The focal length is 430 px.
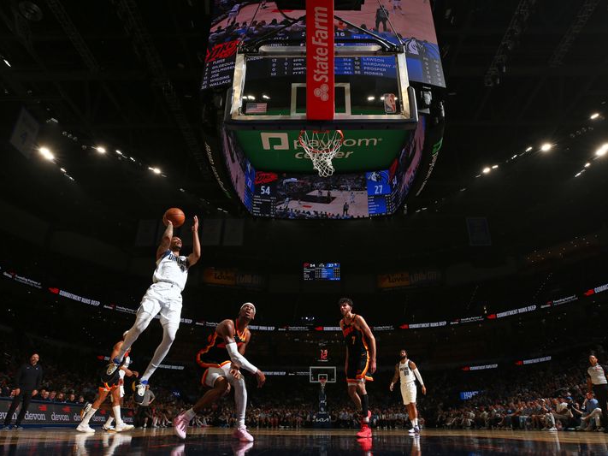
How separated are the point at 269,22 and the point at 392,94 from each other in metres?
3.11

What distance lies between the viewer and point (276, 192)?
12.0m

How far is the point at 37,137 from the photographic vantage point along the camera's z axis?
48.8ft

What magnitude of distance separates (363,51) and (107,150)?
11.6 meters

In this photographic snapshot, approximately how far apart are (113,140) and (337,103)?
11178mm

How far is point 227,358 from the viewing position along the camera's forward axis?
5.13 meters

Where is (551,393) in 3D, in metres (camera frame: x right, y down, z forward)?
(11.54, 7.75, 19.76)

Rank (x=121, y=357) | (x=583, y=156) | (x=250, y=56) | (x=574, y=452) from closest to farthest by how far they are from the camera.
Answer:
(x=574, y=452) < (x=121, y=357) < (x=250, y=56) < (x=583, y=156)

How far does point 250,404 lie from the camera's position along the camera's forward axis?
28.6 m

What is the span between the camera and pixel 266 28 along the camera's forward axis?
27.1ft

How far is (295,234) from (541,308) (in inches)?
625

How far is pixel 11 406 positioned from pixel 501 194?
69.5 feet

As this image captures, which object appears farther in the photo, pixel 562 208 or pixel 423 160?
pixel 562 208

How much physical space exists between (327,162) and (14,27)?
8553mm

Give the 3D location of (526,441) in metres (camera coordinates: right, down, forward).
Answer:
(2.88, 2.77, 5.49)

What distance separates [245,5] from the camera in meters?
8.65

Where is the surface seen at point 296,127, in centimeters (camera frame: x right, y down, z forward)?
(-11, -143, 608)

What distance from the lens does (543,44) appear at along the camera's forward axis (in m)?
11.8

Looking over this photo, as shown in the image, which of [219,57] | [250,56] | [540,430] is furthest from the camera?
[540,430]

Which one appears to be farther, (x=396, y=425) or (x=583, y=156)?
(x=396, y=425)

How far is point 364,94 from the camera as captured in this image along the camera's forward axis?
8.18 m

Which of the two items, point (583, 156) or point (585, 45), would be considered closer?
point (585, 45)

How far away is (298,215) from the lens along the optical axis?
11904 millimetres
